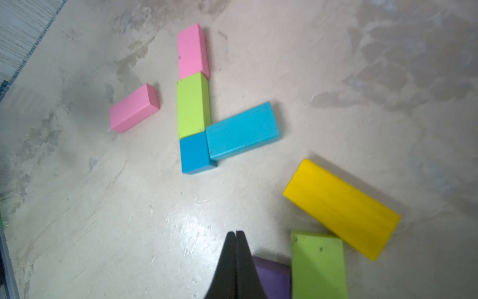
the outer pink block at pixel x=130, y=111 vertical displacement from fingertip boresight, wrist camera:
up by 0.037 meters
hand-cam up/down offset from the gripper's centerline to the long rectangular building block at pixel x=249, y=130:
up by 0.039 meters
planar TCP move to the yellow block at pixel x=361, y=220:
right by 0.074 meters, then up by 0.006 meters
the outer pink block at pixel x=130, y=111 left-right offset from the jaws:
left by 0.124 meters
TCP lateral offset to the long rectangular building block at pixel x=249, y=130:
right by 0.010 meters
